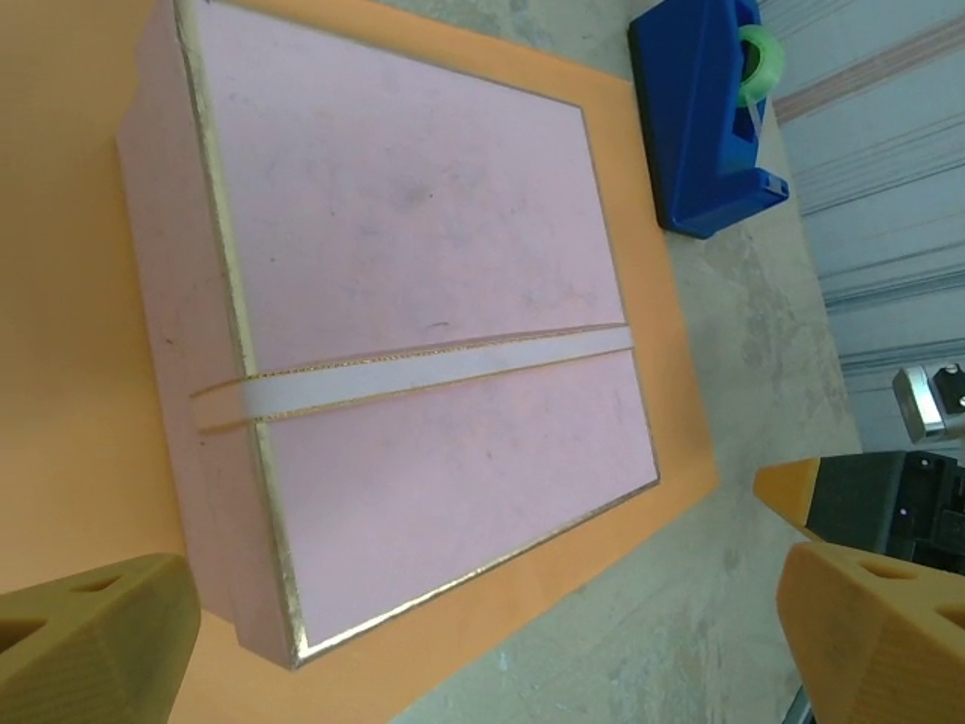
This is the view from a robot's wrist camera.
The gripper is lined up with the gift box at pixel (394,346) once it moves 0.022 m left and 0.009 m up.
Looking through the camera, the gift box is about 0.149 m away.
